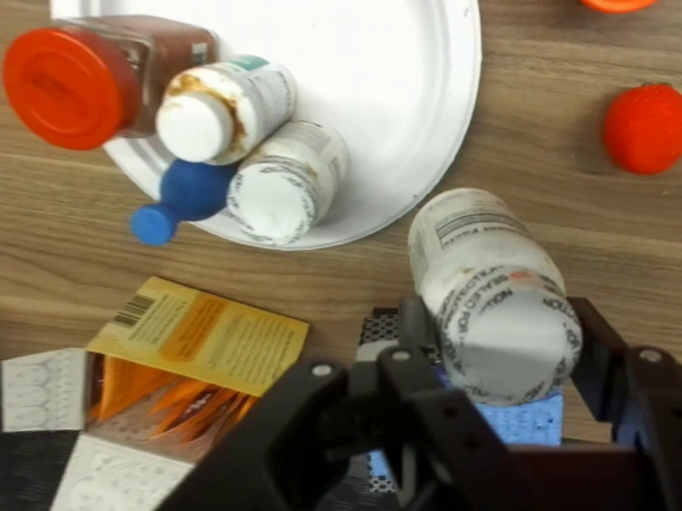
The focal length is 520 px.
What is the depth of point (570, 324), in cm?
14.1
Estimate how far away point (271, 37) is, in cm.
28.0
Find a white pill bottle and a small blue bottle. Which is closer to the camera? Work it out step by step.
White pill bottle: pixel (479, 238), depth ≈ 16.3 cm
Small blue bottle: pixel (192, 189), depth ≈ 23.2 cm
Comparison: 16.3 < 23.2
Answer: white pill bottle
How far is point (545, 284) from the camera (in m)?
0.143
